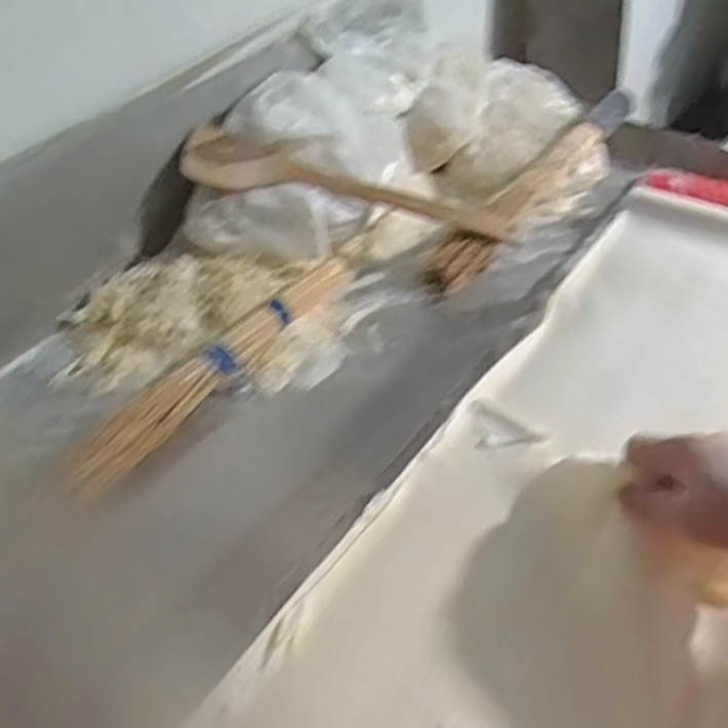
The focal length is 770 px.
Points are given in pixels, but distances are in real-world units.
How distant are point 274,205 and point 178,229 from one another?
11.6 cm

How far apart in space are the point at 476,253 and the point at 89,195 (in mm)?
433

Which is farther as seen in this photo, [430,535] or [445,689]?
[430,535]

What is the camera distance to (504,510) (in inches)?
20.40

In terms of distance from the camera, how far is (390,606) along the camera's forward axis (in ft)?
1.545

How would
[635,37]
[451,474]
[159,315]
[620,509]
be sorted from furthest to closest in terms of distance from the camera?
[635,37], [159,315], [451,474], [620,509]

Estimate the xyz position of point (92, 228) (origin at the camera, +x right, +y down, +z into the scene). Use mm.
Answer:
(-302, -151, 855)

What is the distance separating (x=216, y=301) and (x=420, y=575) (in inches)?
17.25

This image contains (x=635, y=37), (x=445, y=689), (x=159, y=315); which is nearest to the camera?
(x=445, y=689)

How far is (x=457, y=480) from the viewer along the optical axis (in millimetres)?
534

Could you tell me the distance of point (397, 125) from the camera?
3.158 feet

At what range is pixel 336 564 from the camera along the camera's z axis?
19.23 inches

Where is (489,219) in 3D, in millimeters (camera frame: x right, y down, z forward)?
(142, -163, 866)

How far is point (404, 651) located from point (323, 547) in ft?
0.599

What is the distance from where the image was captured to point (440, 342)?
80.5 cm

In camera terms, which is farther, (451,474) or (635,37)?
(635,37)

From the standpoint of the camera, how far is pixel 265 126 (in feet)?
2.784

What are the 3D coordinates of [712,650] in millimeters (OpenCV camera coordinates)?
(202, 166, 445)

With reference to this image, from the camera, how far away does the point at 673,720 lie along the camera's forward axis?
42.7 centimetres

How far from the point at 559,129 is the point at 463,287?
12.36 inches

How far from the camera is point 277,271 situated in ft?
2.790

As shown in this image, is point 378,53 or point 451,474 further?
point 378,53

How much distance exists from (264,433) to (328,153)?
35.5 cm
